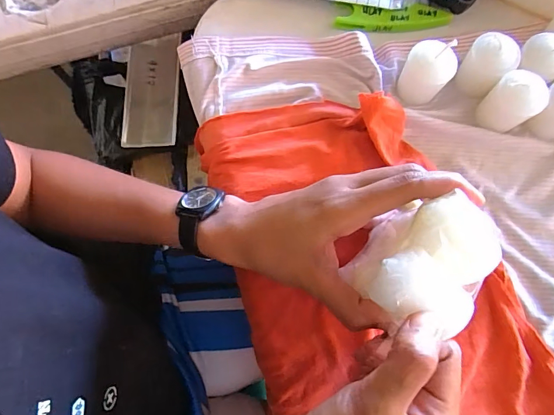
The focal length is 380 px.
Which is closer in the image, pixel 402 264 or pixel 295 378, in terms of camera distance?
pixel 402 264

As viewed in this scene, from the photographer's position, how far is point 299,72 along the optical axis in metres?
0.35

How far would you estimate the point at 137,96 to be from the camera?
0.78 meters

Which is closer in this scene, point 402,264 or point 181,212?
point 402,264

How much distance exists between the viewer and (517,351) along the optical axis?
0.28 m

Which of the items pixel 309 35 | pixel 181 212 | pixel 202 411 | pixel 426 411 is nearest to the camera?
pixel 426 411

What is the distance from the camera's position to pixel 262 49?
1.163ft

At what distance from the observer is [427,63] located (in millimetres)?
310

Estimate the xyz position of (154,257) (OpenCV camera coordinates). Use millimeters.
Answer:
(-151, 62, 468)

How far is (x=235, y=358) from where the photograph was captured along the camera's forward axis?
463 millimetres

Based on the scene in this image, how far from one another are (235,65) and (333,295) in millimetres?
226

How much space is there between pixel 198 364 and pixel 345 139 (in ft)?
0.97

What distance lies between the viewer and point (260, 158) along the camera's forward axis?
32.5cm

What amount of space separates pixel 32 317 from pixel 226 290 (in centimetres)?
25.4

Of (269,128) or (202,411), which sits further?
(202,411)

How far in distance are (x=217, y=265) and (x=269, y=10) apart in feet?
0.93

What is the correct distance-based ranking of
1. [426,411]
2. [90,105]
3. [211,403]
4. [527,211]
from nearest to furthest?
[426,411] < [527,211] < [211,403] < [90,105]

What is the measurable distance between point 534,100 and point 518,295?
0.486 feet

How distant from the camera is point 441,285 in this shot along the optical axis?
200mm

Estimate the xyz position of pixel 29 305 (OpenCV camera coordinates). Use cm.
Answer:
(-13.9, 5.5, 21.1)

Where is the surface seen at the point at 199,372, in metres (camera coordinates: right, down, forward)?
(-0.087, 0.186, 0.428)

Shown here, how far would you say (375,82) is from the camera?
34.2 centimetres

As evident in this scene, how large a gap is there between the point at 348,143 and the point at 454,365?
0.19 metres
